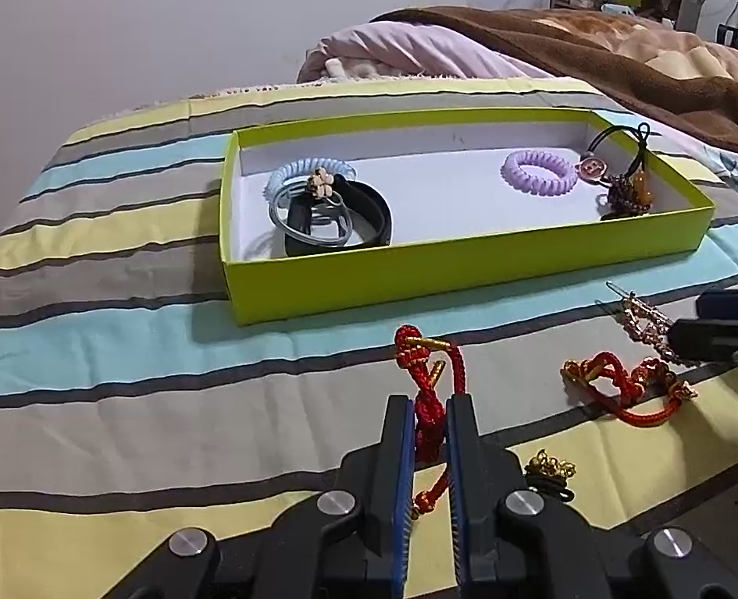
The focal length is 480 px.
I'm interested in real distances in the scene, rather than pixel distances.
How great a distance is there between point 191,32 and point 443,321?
1277 millimetres

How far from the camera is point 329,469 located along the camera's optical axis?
16.3 cm

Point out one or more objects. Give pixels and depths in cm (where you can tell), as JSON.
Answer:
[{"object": "clip", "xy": [639, 318], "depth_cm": 21.2}, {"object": "red knotted cord charm", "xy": [425, 367]}]

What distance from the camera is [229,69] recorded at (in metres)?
1.25

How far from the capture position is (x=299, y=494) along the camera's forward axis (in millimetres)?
155

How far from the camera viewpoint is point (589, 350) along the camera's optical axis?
19.9cm

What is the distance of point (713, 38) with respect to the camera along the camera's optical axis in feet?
5.79

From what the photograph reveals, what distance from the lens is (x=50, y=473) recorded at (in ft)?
0.50

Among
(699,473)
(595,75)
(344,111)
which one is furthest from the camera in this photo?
(595,75)

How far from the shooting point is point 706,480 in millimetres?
144

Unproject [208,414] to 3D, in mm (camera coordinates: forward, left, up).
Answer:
(178, 64, -45)

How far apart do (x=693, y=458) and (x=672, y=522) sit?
1.30 inches

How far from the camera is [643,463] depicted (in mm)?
155

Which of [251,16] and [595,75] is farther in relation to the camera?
[251,16]

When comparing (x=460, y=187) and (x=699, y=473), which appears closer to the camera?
(x=699, y=473)

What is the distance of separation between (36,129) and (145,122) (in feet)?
2.93

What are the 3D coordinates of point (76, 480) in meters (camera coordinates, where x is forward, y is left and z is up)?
(0.152, 0.116, -0.070)

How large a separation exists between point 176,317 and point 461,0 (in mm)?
1976
